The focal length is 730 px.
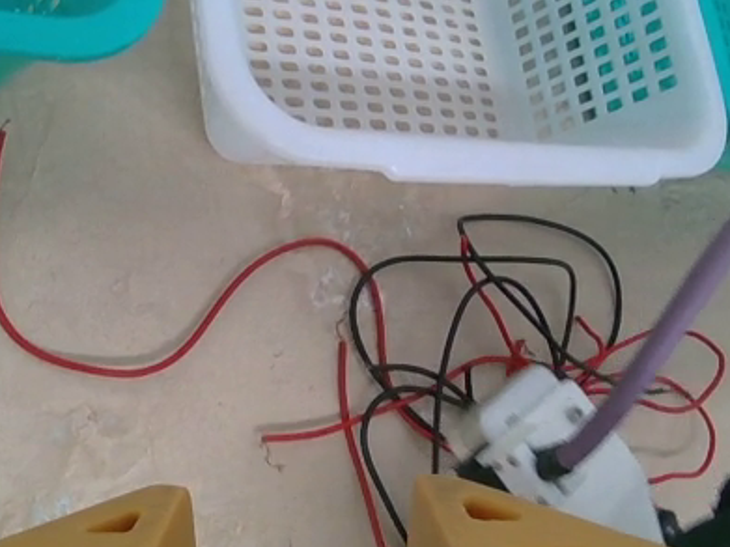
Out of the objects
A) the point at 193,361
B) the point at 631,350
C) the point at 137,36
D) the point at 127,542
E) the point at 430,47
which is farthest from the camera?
the point at 631,350

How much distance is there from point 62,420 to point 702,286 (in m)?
0.225

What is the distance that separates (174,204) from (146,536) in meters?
0.257

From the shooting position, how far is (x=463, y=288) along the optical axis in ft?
1.292

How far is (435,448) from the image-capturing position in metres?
0.361

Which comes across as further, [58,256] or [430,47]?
[430,47]

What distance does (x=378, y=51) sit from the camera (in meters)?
0.389

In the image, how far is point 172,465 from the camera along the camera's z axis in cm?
29.3

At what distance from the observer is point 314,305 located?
0.344 metres

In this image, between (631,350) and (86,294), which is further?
(631,350)

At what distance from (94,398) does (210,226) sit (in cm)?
9.1

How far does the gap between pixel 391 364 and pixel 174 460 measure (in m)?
0.113

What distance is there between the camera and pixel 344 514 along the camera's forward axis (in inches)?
12.98

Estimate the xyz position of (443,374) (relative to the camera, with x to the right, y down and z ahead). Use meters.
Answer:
(0.038, 0.050, 0.369)

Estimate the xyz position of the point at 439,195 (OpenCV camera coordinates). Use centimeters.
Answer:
(4.0, -4.3, 39.9)

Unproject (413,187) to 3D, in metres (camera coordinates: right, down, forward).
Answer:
(0.025, -0.046, 0.391)

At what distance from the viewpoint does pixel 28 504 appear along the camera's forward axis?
26.2 cm

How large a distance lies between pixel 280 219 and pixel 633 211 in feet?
0.824

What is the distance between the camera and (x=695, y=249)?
50.5cm

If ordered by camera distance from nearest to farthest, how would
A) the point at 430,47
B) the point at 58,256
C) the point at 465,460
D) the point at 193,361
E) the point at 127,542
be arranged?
1. the point at 127,542
2. the point at 465,460
3. the point at 58,256
4. the point at 193,361
5. the point at 430,47

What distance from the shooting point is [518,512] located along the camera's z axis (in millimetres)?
82

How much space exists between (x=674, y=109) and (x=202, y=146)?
0.224 m

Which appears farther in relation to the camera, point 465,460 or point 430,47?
point 430,47
